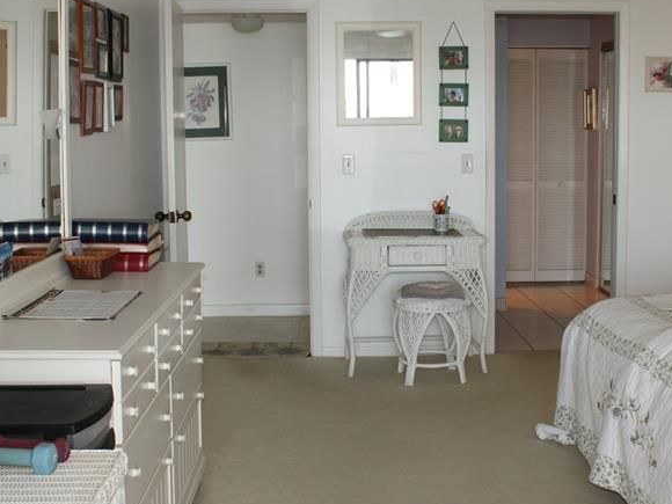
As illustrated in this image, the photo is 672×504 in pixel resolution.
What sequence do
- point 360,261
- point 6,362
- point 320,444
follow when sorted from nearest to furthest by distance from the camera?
point 6,362 → point 320,444 → point 360,261

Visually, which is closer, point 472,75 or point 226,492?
point 226,492

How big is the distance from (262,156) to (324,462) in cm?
319

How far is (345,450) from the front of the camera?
405cm

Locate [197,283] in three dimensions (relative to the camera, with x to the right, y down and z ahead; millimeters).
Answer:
(-510, 115, 3603)

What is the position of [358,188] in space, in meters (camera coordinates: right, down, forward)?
(0.13, -0.36, 5.54)

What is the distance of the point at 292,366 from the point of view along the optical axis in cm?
545

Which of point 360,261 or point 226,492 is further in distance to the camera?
point 360,261

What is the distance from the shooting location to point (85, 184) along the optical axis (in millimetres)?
3712

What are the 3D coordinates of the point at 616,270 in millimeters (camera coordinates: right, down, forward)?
(1661, 110, 5682)

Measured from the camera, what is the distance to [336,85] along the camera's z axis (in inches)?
216

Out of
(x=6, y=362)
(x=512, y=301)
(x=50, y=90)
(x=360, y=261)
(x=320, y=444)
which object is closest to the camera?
(x=6, y=362)

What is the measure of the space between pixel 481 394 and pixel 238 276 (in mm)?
2469

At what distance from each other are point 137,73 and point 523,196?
412cm

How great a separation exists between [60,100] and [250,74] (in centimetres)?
349

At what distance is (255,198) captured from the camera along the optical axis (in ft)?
22.0

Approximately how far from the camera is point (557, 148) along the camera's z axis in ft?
25.9

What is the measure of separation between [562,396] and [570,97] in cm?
437

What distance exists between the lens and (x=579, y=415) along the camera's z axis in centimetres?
382

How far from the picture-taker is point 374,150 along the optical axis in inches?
217

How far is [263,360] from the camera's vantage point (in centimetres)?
559

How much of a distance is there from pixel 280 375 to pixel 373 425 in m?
1.00

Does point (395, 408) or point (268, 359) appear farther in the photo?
point (268, 359)
